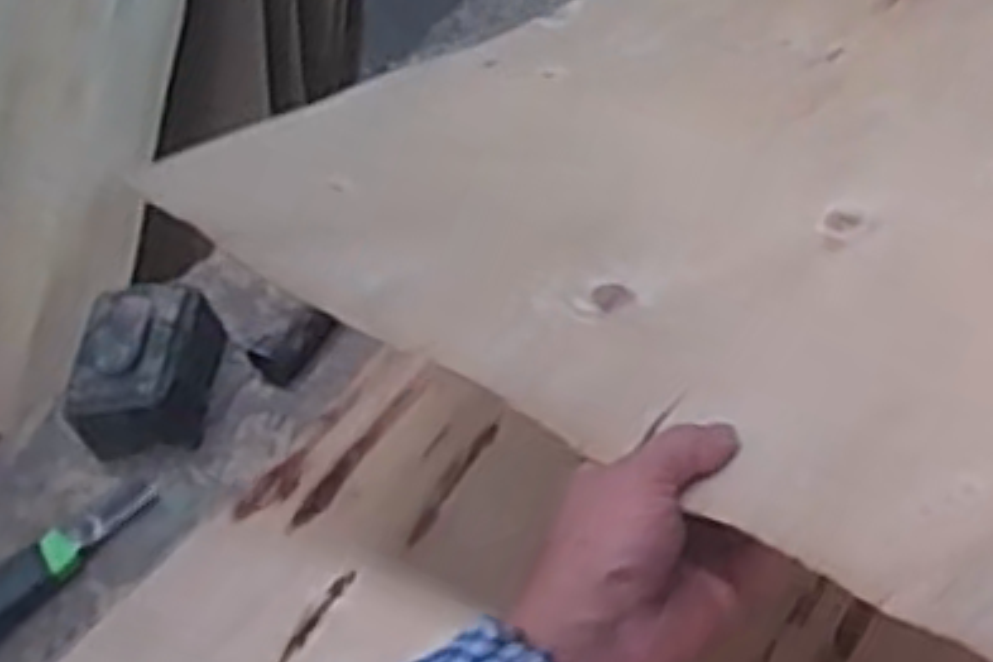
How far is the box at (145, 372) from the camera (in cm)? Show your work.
Opposite edges: (144, 285), (144, 455)
Actual size ~ 11.3 cm
Apparent size = 455 - 285 = 170 px
Focal length ~ 1410 px
Depth = focal length * actual size / apparent size = 1410 * 11.3 / 170 = 93.7 cm
